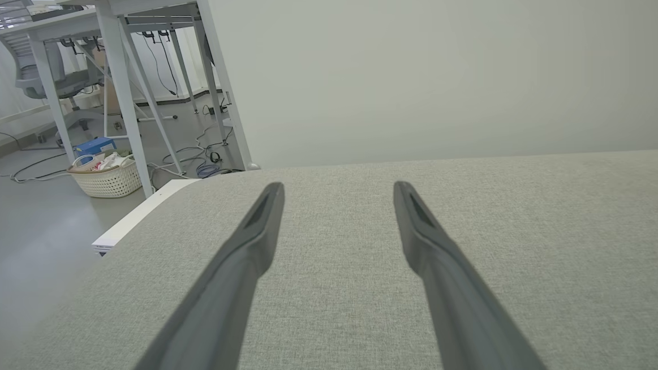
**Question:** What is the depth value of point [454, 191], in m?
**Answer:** About 0.370 m

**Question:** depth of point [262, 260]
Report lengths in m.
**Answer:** About 0.083 m

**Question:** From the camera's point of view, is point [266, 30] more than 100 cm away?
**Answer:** Nope

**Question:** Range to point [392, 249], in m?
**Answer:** About 0.294 m

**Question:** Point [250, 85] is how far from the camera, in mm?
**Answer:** About 690 mm

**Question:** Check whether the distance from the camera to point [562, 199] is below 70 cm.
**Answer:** Yep

